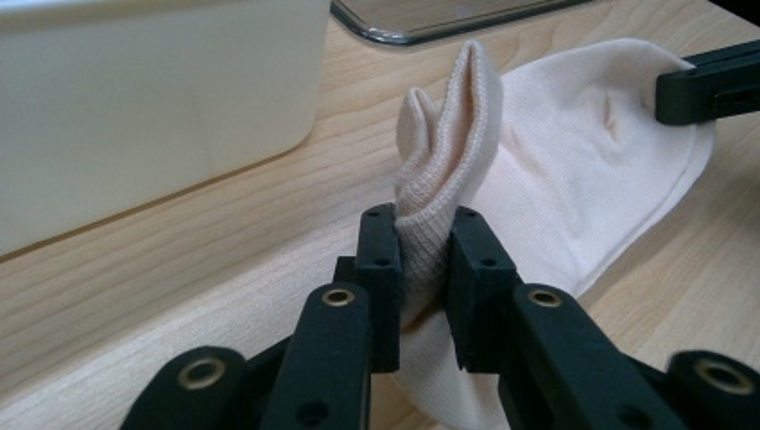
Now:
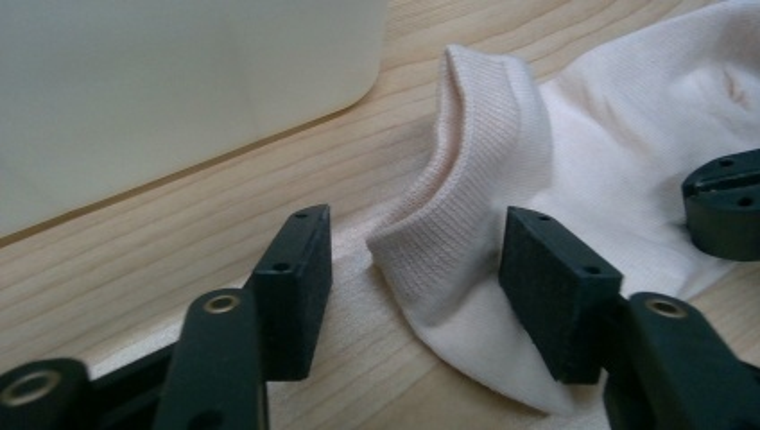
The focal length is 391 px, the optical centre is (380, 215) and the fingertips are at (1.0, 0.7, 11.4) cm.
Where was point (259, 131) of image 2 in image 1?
[212, 171]
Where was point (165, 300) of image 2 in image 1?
[132, 316]
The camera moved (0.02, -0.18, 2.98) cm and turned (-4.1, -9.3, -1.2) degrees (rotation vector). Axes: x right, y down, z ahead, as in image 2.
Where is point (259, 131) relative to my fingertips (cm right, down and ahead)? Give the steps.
Same point in image 1: (212, 171)
Lens distortion: small
With the camera's turn undone = (212, 171) rotated by (4.1, 9.3, 1.2) degrees = (283, 143)
Parallax in x = 283 − 259 = 24 px
Pixels from centre = 283 − 380 = -97 px
Depth = (focal length × move right − pixels from centre × move ahead) ÷ parallax = (391 × 0.02 − (-97) × 2.98) ÷ 24 = (7.82 − (-289.06)) ÷ 24 = 296.88 ÷ 24 = 12.4 cm
Right of the camera = (x − centre x) × depth ÷ focal length = (259 − 380) × 12.4 ÷ 391 = -3.8 cm
Down from the camera = (y − centre y) × depth ÷ focal length = (131 − 215) × 12.4 ÷ 391 = -2.7 cm
Offset = (right, down, depth) − fingertips = (-3.8, -2.7, 12.4) − (1.0, 0.7, 11.4) = (-4.8, -3.4, 1.0) cm
Would the fingertips close on that exact spot? no
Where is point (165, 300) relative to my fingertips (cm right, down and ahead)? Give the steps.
Same point in image 1: (132, 316)
Lens distortion: small
With the camera's turn undone = (132, 316) rotated by (4.1, 9.3, 1.2) degrees = (215, 276)
Parallax in x = 215 − 165 = 50 px
Pixels from centre = 215 − 380 = -165 px
Depth = (focal length × move right − pixels from centre × move ahead) ÷ parallax = (391 × 0.02 − (-165) × 2.98) ÷ 50 = (7.82 − (-491.7)) ÷ 50 = 499.52 ÷ 50 = 10.0 cm
Right of the camera = (x − centre x) × depth ÷ focal length = (165 − 380) × 10.0 ÷ 391 = -5.5 cm
Down from the camera = (y − centre y) × depth ÷ focal length = (300 − 215) × 10.0 ÷ 391 = 2.2 cm
Offset = (right, down, depth) − fingertips = (-5.5, 2.2, 10.0) − (1.0, 0.7, 11.4) = (-6.5, 1.5, -1.4) cm
Would the fingertips close on that exact spot? no
